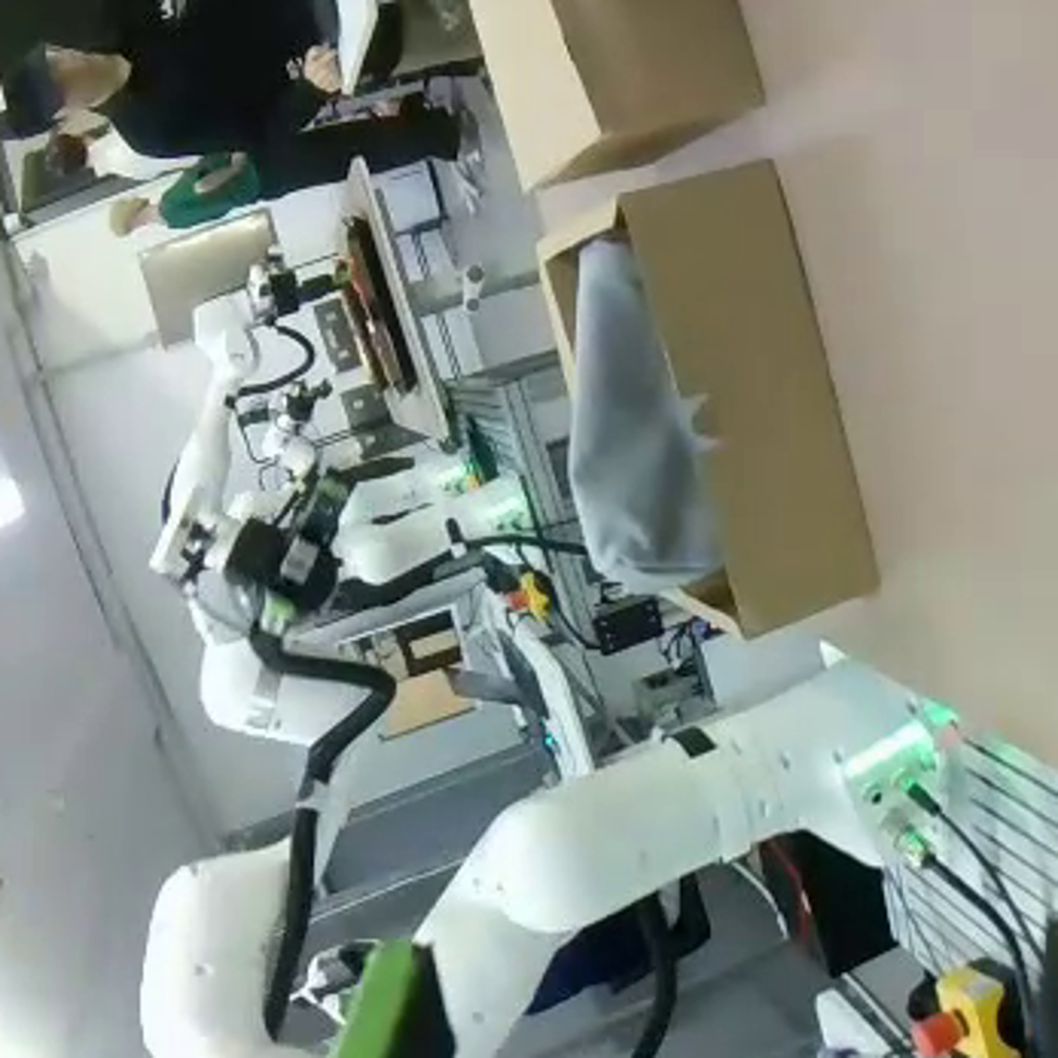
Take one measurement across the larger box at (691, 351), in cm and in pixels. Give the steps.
True size ≈ 23.4 cm
Endpoints: (650, 191), (764, 631)
Size in pixels = sqrt((764 - 650)^2 + (631 - 191)^2) = 455 px
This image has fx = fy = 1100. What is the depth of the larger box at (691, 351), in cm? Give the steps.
Distance = focal length * true size / size in pixels = 1100 * 23.4 / 455 = 56.6 cm
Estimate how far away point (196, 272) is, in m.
5.058
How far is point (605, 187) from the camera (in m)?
0.760
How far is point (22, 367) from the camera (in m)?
4.734
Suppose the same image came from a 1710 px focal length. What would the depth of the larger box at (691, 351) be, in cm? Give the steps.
Distance = focal length * true size / size in pixels = 1710 * 23.4 / 455 = 87.9 cm
